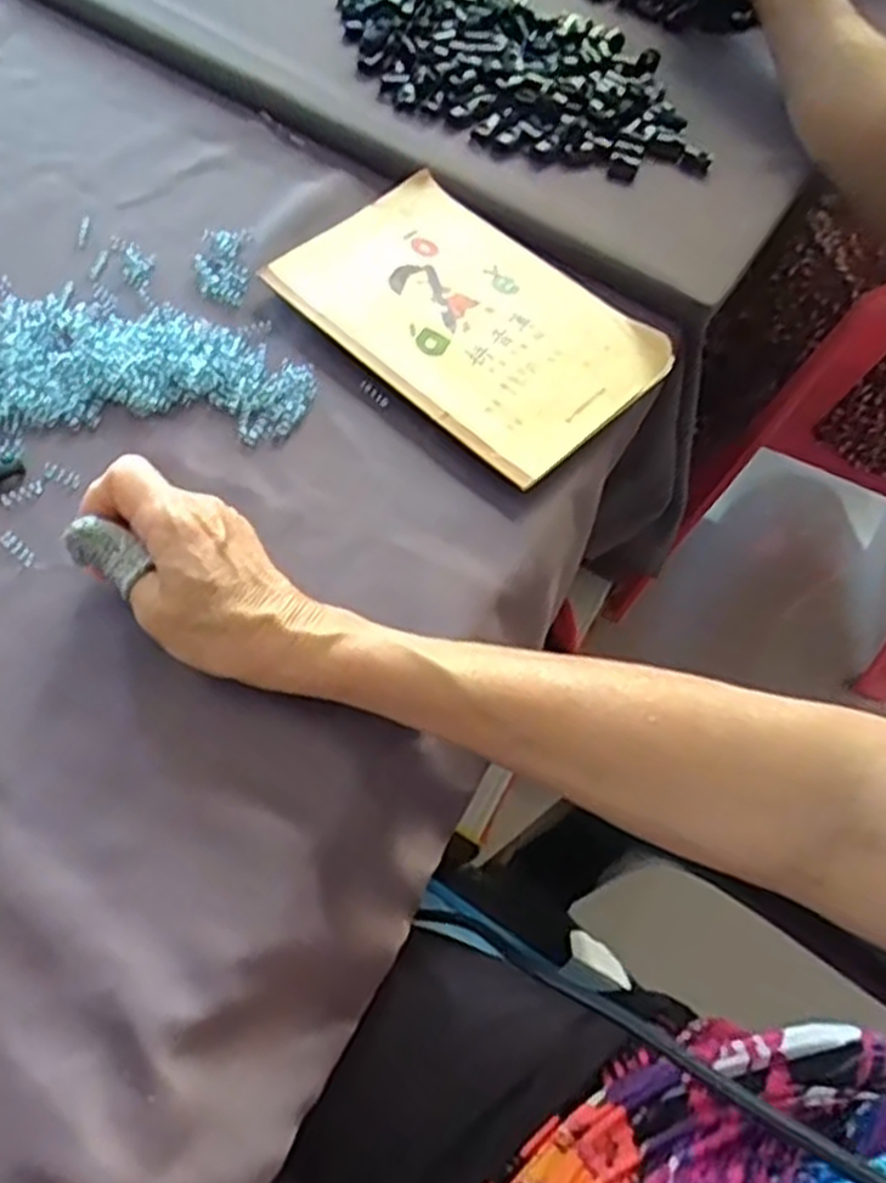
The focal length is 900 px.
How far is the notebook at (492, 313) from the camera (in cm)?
53.0
